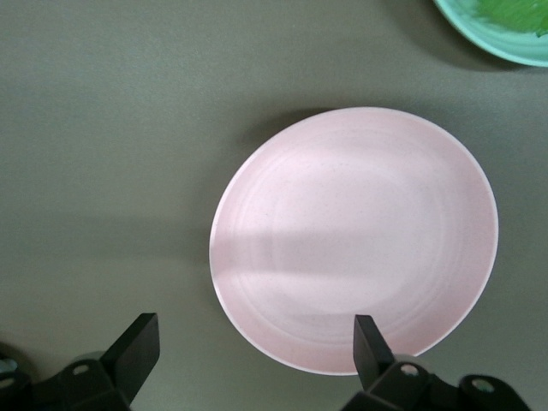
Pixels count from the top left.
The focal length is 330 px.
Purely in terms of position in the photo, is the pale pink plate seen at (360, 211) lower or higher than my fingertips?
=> In the photo, the pale pink plate seen at (360, 211) appears higher than the fingertips.
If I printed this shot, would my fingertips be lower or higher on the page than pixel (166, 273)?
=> In the shot, the fingertips appear lower than pixel (166, 273).
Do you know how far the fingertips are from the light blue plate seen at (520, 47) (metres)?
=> The fingertips are 0.234 metres from the light blue plate seen at (520, 47).
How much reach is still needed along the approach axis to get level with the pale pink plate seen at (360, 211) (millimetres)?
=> Close to 87 millimetres.
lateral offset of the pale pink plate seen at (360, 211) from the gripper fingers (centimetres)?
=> 7.3 centimetres right to line up with the pale pink plate seen at (360, 211).
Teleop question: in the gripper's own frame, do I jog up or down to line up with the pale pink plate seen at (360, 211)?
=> For pointing at the pale pink plate seen at (360, 211), the required vertical shift in the end effector's frame is up.
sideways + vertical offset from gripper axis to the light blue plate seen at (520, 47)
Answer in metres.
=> To line the gripper up with the light blue plate seen at (520, 47) in its own frame, it should move 0.162 metres right and 0.159 metres up.
